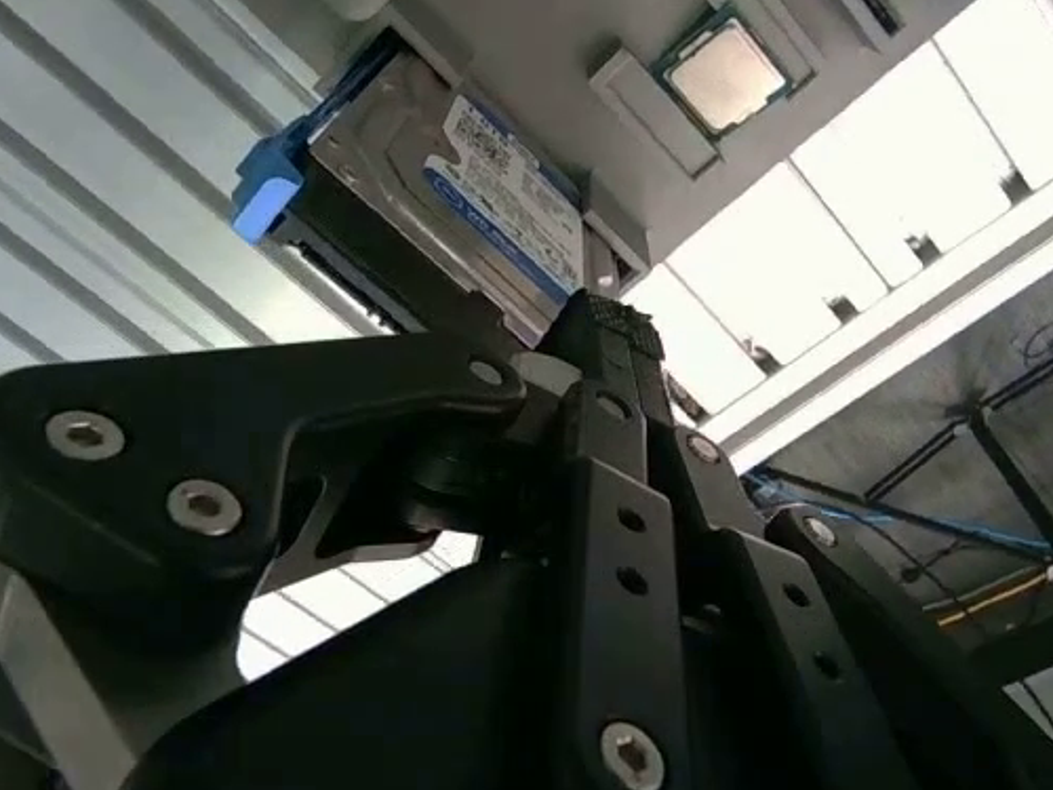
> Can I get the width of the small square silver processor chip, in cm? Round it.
3 centimeters
